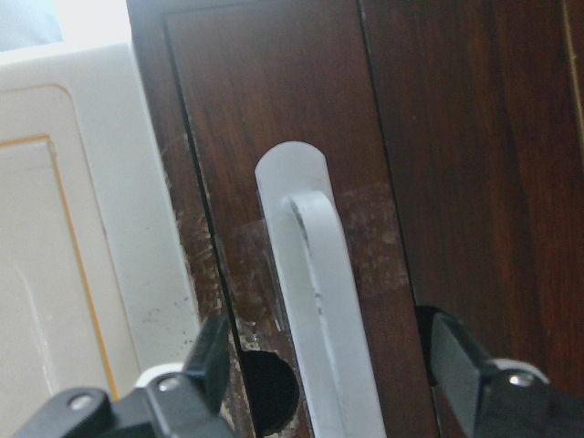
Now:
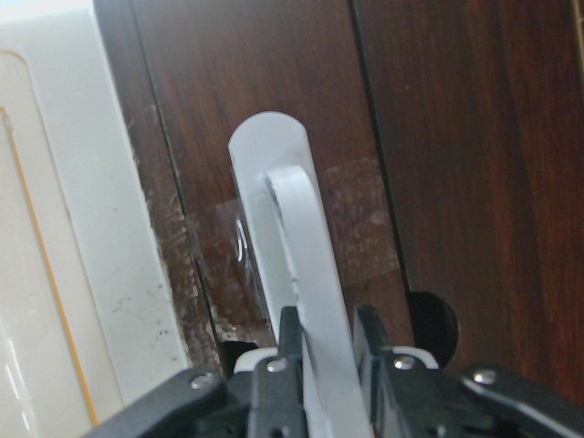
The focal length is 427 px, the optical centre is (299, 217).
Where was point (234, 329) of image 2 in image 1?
[256, 340]
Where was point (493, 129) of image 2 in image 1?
[494, 156]
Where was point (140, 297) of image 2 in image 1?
[169, 309]
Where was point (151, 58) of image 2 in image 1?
[185, 92]
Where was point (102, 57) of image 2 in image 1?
[140, 90]
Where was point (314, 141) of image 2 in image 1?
[331, 167]
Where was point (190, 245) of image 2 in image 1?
[217, 262]
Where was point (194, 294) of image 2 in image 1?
[218, 306]
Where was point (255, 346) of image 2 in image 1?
[276, 356]
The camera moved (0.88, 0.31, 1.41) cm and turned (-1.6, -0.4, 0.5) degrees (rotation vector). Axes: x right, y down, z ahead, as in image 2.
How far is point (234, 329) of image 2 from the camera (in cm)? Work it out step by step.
Same point in image 1: (256, 340)
Lens distortion: small
With the camera's turn undone = (256, 340) rotated by (1.6, 0.4, -0.5) degrees = (260, 327)
Shift in x = 260 - 234 = 26 px
Pixels from centre = 260 - 299 = -39 px
Depth = (focal length * move right - pixels from centre * move ahead) / shift = (427 * 0.88 - (-39) * 1.41) / 26 = (375.76 - (-54.99)) / 26 = 430.75 / 26 = 16.6 cm
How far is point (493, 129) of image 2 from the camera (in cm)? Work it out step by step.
Same point in image 1: (494, 156)
Lens distortion: small
With the camera's turn undone = (494, 156) rotated by (1.6, 0.4, -0.5) degrees = (498, 142)
Shift in y = 142 - 129 = 13 px
Pixels from centre = 142 - 217 = -75 px
Depth = (focal length * move down - pixels from centre * move ahead) / shift = (427 * 0.31 - (-75) * 1.41) / 13 = (132.37 - (-105.75)) / 13 = 238.12 / 13 = 18.3 cm
